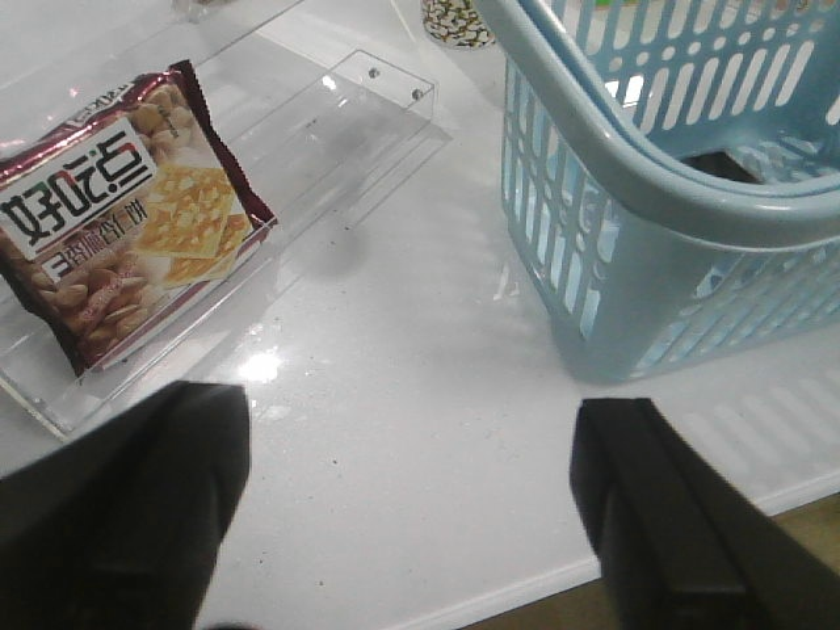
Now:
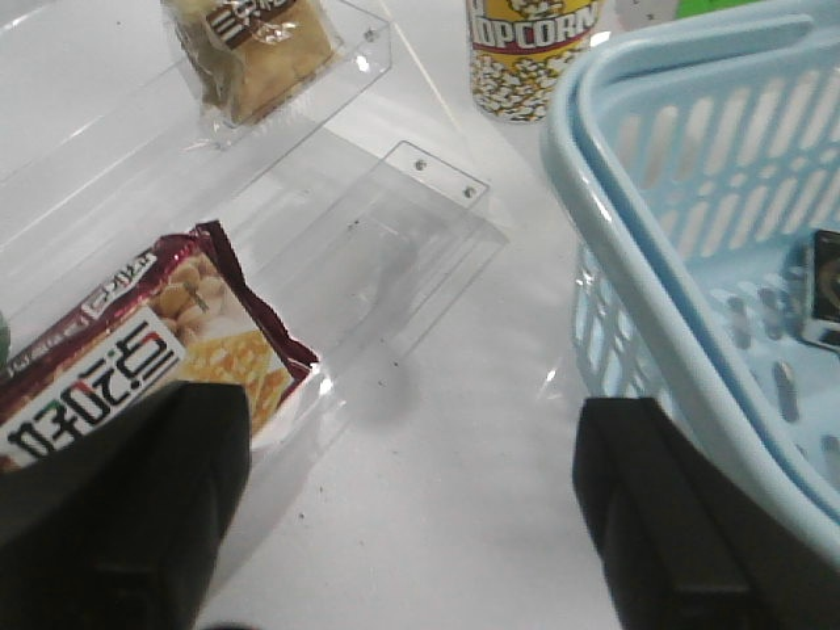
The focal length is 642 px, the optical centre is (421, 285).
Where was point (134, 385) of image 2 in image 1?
[112, 188]
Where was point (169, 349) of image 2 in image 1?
[144, 164]
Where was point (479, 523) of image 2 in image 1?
[416, 345]
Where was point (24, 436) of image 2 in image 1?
[14, 208]
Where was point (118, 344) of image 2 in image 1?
[99, 146]
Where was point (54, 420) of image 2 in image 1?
[41, 201]
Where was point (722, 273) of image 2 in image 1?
hidden
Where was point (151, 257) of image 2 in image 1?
[130, 84]
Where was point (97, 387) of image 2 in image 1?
[80, 181]
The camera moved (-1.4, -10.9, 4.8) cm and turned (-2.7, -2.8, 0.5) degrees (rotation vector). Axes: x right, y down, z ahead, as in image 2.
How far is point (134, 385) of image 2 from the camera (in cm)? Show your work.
Match in image 1: (112, 188)
Lens distortion: small
Corrected for the turn = (112, 188) rotated by (2.7, 2.8, -0.5) degrees = (147, 162)
Disparity in y = 162 - 385 = -223 px
Pixels from centre = 162 - 285 = -123 px
Depth = (focal length · move down - pixels from centre · move ahead) / disparity = (642 · (-10.9) - (-123) · 4.8) / (-223) = (-6997.8 - (-590.4)) / (-223) = -6407.4 / (-223) = 28.7 cm
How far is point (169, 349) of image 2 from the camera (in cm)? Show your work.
Match in image 1: (144, 164)
Lens distortion: small
Corrected for the turn = (144, 164) rotated by (2.7, 2.8, -0.5) degrees = (177, 137)
Disparity in y = 137 - 349 = -212 px
Pixels from centre = 137 - 285 = -148 px
Depth = (focal length · move down - pixels from centre · move ahead) / disparity = (642 · (-10.9) - (-148) · 4.8) / (-212) = (-6997.8 - (-710.4)) / (-212) = -6287.4 / (-212) = 29.7 cm
